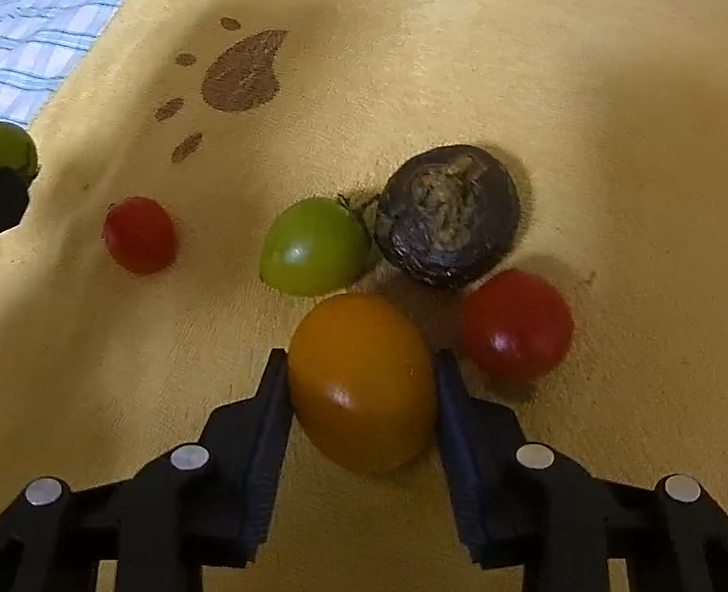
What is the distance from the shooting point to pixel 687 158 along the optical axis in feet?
0.423

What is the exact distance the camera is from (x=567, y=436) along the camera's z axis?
0.380 feet

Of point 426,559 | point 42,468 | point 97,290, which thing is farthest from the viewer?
point 97,290

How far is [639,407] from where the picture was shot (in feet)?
0.371

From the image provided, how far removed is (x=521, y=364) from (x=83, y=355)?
14.3 cm

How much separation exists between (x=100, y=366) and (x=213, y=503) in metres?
0.102

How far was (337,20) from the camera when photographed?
0.590 feet

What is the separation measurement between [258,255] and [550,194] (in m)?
0.092

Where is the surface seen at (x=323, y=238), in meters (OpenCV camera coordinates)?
(-0.011, -0.016, 0.132)

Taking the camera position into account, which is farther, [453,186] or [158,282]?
[158,282]

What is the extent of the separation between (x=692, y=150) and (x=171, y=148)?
189 mm

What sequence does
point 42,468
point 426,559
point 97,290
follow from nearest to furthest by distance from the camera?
point 426,559 < point 42,468 < point 97,290

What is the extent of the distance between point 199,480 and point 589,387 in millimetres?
96

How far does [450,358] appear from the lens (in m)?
0.117

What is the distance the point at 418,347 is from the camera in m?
0.114

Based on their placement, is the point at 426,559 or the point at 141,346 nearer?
the point at 426,559

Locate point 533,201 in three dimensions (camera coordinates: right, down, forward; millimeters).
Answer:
(50, -27, 138)

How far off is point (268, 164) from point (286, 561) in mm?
126

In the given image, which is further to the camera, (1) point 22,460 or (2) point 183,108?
(2) point 183,108

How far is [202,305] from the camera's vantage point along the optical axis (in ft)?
0.500

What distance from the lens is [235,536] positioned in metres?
0.068

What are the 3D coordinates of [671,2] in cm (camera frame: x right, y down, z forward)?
(12.9, -11.7, 14.8)

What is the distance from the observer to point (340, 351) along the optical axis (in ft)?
0.362
